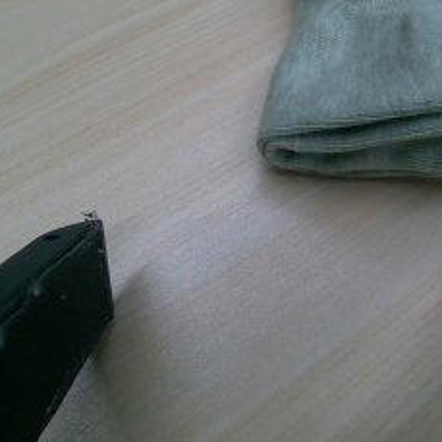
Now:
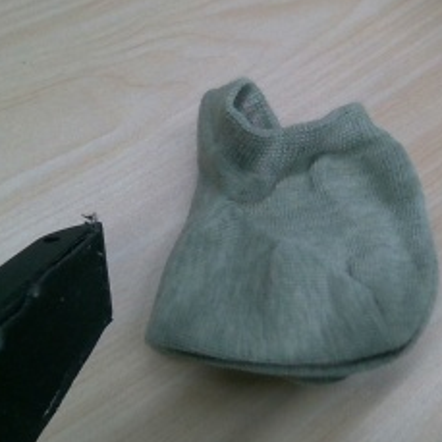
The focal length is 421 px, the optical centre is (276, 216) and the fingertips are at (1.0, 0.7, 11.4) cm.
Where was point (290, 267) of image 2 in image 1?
[434, 19]
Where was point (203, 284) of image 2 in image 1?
[322, 76]
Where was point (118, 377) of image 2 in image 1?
[220, 205]
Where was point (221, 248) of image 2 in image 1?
[336, 47]
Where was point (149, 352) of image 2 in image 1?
[261, 173]
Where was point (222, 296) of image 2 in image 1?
[349, 77]
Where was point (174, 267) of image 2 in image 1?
[286, 68]
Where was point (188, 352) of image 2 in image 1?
[317, 128]
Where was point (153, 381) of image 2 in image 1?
[265, 205]
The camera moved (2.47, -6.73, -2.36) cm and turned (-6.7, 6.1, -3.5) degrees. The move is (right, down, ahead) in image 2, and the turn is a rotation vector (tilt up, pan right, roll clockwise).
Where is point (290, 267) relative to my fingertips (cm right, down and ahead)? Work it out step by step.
In image 1: (434, 19)
Lens distortion: small
With the camera's turn undone = (434, 19) rotated by (6.7, -6.1, 3.5) degrees = (406, -27)
Parallax in y = -27 - 267 = -294 px
Pixels from centre = -27 - 216 = -243 px
Depth = (focal length * move down - pixels from centre * move ahead) / parallax = (421 * (-6.73) - (-243) * (-2.36)) / (-294) = (-2833.33 - 573.48) / (-294) = -3406.81 / (-294) = 11.6 cm
Right of the camera = (x - centre x) * depth / focal length = (290 - 276) * 11.6 / 421 = 0.4 cm
Down from the camera = (y - centre y) * depth / focal length = (267 - 216) * 11.6 / 421 = 1.4 cm
Offset = (right, down, depth) - fingertips = (0.4, 1.4, 11.6) - (1.0, 0.7, 11.4) = (-0.6, 0.7, 0.2) cm
Between the fingers? yes
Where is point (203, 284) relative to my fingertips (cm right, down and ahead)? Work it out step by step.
In image 1: (322, 76)
Lens distortion: small
With the camera's turn undone = (322, 76) rotated by (6.7, -6.1, 3.5) degrees = (288, 22)
Parallax in y = 22 - 284 = -262 px
Pixels from centre = 22 - 216 = -194 px
Depth = (focal length * move down - pixels from centre * move ahead) / parallax = (421 * (-6.73) - (-194) * (-2.36)) / (-262) = (-2833.33 - 457.84) / (-262) = -3291.17 / (-262) = 12.6 cm
Right of the camera = (x - centre x) * depth / focal length = (203 - 276) * 12.6 / 421 = -2.2 cm
Down from the camera = (y - centre y) * depth / focal length = (284 - 216) * 12.6 / 421 = 2.0 cm
Offset = (right, down, depth) - fingertips = (-2.2, 2.0, 12.6) - (1.0, 0.7, 11.4) = (-3.2, 1.3, 1.2) cm
Between the fingers? maybe
